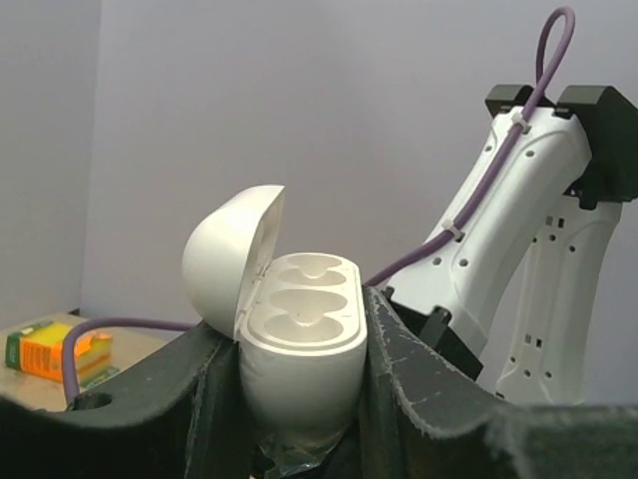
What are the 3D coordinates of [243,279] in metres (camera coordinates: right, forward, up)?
(-0.013, 0.099, -0.007)

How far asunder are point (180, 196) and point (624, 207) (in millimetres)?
684

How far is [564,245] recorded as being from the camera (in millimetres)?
430

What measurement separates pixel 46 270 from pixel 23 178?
17.2 centimetres

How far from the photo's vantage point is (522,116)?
15.01 inches

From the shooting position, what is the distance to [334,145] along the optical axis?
83.1cm

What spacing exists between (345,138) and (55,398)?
0.525m

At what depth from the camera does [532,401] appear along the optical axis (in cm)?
46.0

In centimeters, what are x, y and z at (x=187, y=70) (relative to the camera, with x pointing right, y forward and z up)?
(-21.7, 89.8, 28.1)

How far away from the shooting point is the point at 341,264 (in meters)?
0.134

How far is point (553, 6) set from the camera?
27.62 inches

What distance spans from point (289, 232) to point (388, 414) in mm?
807

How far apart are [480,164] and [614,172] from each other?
10.5 cm

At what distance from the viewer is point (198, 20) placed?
0.878 meters

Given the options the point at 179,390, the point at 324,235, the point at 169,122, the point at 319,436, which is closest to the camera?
the point at 179,390

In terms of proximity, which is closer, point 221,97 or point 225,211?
point 225,211

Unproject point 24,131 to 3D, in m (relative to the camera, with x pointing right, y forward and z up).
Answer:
(-0.450, 0.837, 0.165)

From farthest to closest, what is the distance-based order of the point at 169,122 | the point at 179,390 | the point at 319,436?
the point at 169,122 > the point at 319,436 > the point at 179,390

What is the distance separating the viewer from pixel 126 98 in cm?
94.6

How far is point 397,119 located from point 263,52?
0.793 ft

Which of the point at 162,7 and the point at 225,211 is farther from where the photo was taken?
the point at 162,7

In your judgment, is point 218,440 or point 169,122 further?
point 169,122

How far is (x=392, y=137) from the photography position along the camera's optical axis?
0.799 meters
